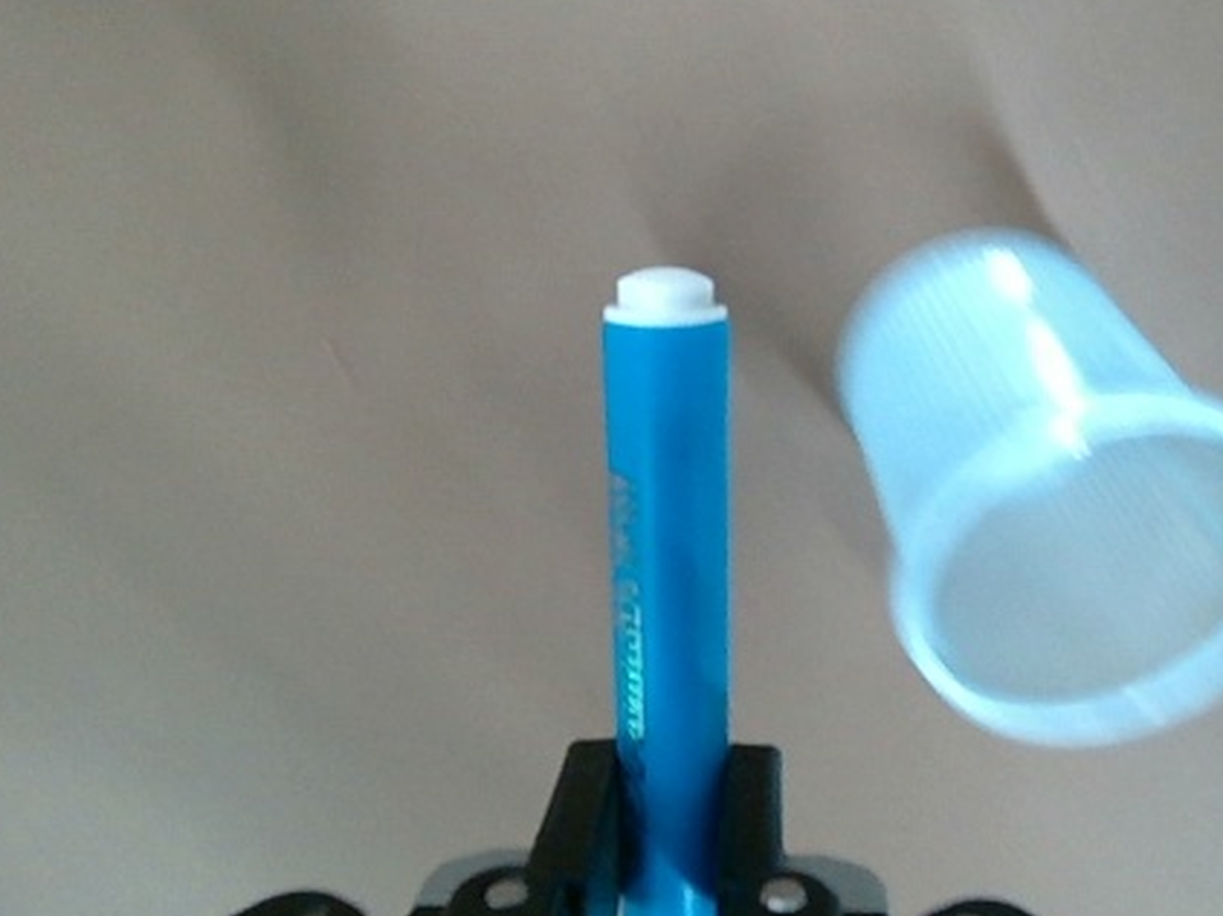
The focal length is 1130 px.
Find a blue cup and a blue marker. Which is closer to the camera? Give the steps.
Blue cup: pixel (1099, 531), depth ≈ 30.6 cm
Blue marker: pixel (668, 329), depth ≈ 12.9 cm
Compare the depths: 12.9 < 30.6
Answer: blue marker
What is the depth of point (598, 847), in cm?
13.6
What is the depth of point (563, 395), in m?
0.308
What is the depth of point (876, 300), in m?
0.303
